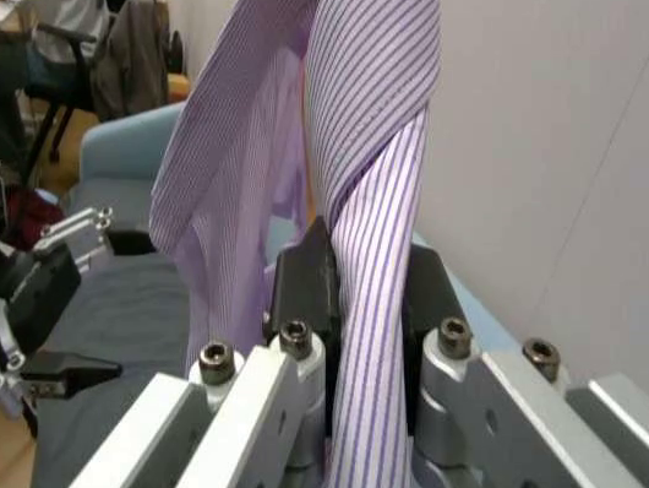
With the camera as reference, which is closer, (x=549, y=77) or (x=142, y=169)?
(x=549, y=77)

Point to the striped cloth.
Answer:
[371,271]

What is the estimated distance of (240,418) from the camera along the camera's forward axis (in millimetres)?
68

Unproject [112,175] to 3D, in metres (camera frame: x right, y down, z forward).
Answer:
(-0.731, -0.175, 1.338)

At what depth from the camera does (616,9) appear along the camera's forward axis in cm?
56.5

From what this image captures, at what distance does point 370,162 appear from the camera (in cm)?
11.6

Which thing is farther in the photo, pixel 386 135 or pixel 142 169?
pixel 142 169

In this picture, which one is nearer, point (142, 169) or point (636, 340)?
point (636, 340)

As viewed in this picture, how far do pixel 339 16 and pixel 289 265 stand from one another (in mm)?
59

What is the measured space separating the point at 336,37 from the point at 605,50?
626 mm

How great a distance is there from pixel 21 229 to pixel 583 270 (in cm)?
156.0

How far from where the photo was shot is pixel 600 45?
584mm

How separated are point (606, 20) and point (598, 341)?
0.346 m

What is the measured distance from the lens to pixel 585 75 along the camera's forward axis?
60.1 centimetres

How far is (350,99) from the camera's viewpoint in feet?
0.391

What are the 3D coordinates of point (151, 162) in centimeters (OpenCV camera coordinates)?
(-59.9, -21.1, 135.2)

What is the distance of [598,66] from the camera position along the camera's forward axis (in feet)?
1.928

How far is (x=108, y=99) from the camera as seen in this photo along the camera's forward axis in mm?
1636
